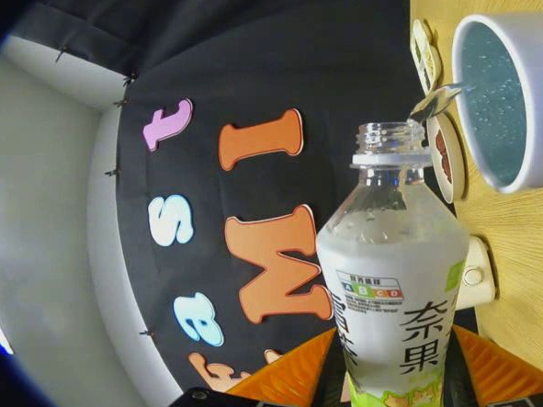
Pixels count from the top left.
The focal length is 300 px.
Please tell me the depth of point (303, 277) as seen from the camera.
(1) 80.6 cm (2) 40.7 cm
1
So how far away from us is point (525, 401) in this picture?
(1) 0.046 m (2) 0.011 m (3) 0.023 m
1
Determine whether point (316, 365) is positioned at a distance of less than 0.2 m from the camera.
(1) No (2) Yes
2
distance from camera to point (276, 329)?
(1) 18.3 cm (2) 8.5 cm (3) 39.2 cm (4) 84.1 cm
4
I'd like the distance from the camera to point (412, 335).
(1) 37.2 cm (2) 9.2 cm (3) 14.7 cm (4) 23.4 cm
2
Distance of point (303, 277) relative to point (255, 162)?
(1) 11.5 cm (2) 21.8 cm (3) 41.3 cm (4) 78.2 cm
3
